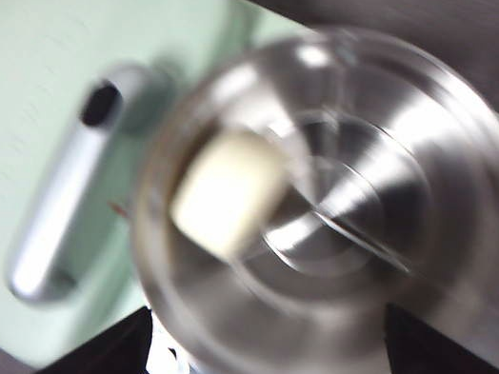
what is distance of the smooth cream block to the camera
A rough figure will do. Answer in a sentence.
Answer:
Relative to the camera, the smooth cream block sits at a depth of 7 inches.
As seen by the hand camera, should the hand move up or down to line up on the smooth cream block? Answer in a sentence.
Answer:
To aim directly at the smooth cream block, the end effector must shift, in its own camera frame, up.
